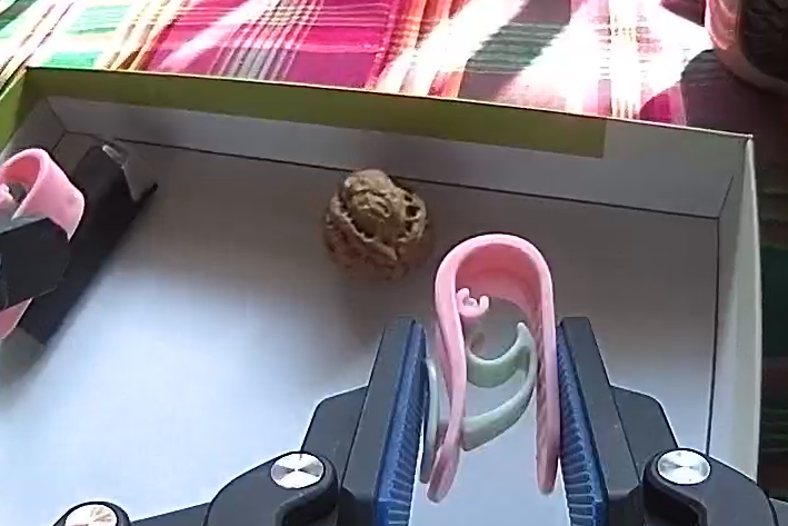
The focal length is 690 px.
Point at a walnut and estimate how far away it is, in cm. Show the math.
Location: (376, 226)
Endpoints: (331, 198), (421, 259)
Size in pixels = √((421 - 331)² + (259 - 198)²) = 109 px
Physical size ≈ 2.7 cm
Depth = focal length × physical size / size in pixels = 690 × 2.7 / 109 = 17.1 cm
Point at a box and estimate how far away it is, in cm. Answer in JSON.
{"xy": [191, 366], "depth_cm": 16.7}
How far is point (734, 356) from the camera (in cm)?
14.2
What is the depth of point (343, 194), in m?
0.170
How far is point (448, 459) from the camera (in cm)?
10.7
